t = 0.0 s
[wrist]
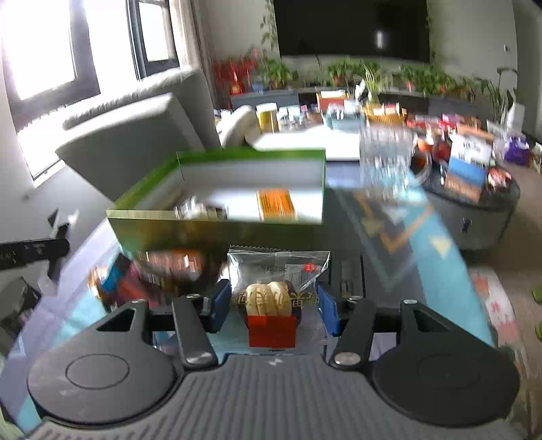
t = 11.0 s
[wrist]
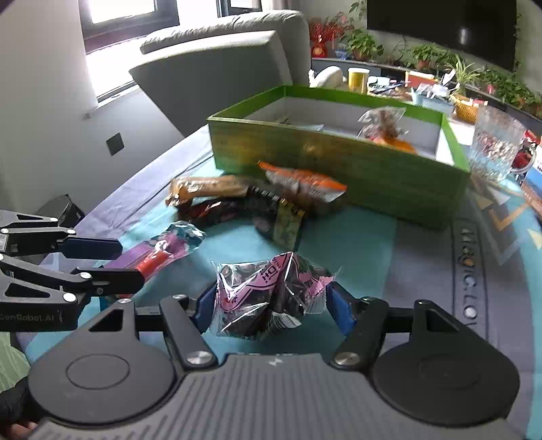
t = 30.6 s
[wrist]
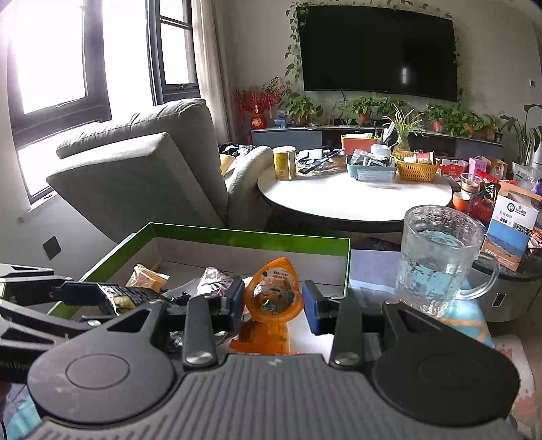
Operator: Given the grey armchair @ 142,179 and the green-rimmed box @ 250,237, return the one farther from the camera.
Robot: the grey armchair
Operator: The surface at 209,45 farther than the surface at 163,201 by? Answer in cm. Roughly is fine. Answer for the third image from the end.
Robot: about 165 cm
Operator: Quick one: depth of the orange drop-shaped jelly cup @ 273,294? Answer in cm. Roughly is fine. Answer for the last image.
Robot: about 13 cm
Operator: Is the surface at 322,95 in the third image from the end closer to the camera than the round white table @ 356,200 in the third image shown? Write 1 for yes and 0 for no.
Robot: 0
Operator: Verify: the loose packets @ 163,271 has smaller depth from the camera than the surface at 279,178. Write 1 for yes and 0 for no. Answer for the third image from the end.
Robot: 1
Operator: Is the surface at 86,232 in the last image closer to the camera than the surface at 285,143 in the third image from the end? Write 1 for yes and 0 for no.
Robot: 0
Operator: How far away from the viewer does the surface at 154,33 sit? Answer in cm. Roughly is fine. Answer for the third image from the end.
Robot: about 162 cm
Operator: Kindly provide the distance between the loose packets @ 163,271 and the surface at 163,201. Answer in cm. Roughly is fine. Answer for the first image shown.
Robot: about 21 cm
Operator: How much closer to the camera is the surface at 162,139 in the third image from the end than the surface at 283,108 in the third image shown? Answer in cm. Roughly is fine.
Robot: 163 cm
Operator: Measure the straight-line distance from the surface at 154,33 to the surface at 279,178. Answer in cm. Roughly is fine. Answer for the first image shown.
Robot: about 235 cm
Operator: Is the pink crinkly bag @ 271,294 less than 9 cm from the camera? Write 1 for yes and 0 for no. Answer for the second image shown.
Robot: 0
